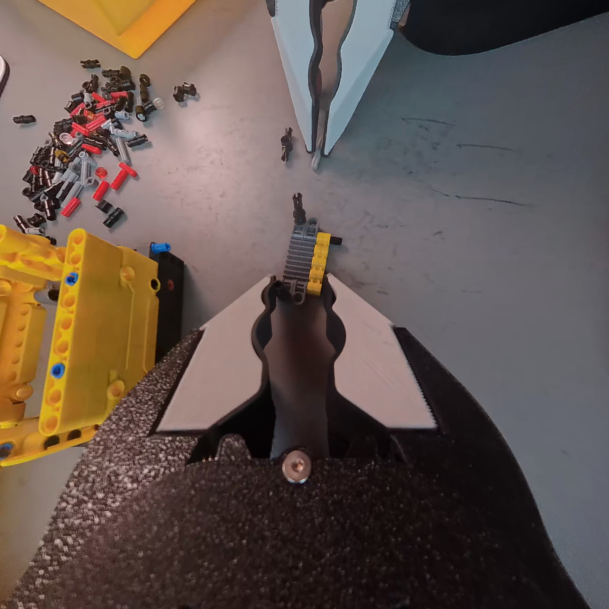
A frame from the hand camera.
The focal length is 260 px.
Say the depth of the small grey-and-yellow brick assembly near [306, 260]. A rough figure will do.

Looking through the camera, the small grey-and-yellow brick assembly near [306, 260] is about 0.15 m away.

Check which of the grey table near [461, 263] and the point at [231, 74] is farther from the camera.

In terms of distance to the camera, between the grey table near [461, 263] and the point at [231, 74] the larger belongs to the point at [231, 74].

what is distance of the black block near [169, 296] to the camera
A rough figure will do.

Looking through the camera, the black block near [169, 296] is about 0.15 m away.

